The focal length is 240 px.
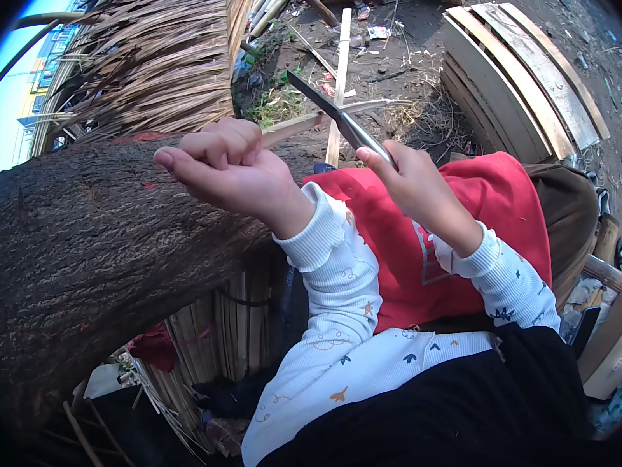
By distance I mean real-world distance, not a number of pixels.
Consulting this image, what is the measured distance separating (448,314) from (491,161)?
0.277m

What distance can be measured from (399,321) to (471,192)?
24.8 centimetres

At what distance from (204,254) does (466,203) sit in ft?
1.262

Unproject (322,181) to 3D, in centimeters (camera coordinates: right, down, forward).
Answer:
(1.7, -7.7, 35.0)

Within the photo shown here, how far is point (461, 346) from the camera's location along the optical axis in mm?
250

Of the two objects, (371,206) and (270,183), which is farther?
(371,206)

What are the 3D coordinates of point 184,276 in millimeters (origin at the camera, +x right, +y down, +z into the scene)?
(-146, 49, 245)

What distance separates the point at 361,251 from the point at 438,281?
0.166 meters

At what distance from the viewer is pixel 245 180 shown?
16.0 centimetres

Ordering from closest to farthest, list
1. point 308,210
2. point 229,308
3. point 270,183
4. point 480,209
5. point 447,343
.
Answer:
point 270,183
point 308,210
point 447,343
point 480,209
point 229,308

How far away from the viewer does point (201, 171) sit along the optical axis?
14.0 cm

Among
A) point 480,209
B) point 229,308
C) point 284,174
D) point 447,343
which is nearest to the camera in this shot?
point 284,174

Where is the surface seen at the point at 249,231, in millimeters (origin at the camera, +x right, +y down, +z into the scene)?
(-93, -3, 352)

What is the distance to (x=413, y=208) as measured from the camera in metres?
0.233

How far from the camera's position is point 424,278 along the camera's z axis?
36.4cm

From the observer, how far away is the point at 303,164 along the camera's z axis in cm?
54.1

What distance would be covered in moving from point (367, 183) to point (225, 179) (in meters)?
0.256

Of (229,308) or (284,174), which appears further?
(229,308)

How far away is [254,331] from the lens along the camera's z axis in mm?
705

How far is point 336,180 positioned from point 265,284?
1.397 ft

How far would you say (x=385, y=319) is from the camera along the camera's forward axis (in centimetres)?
37.3

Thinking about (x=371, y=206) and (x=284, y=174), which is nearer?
(x=284, y=174)

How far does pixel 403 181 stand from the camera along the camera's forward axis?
0.234 meters
